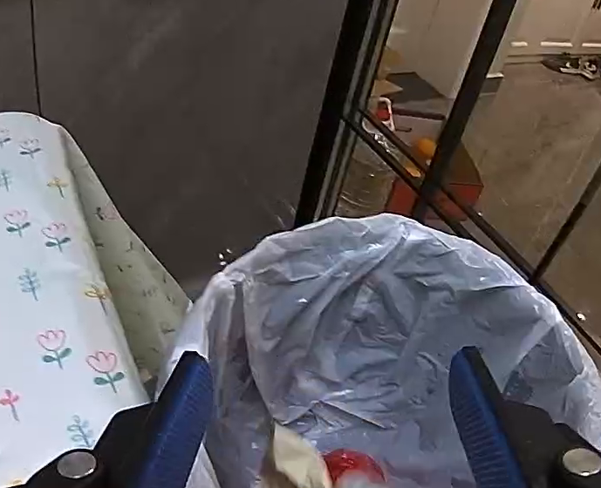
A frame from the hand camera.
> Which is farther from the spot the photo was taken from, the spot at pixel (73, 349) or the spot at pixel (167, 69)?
spot at pixel (167, 69)
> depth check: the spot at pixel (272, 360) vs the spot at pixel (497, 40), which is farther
spot at pixel (497, 40)
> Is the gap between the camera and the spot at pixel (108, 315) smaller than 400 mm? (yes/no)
yes
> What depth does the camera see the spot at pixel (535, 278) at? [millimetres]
748
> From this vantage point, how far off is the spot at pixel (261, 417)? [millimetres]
442
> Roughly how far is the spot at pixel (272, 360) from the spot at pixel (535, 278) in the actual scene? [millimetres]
516
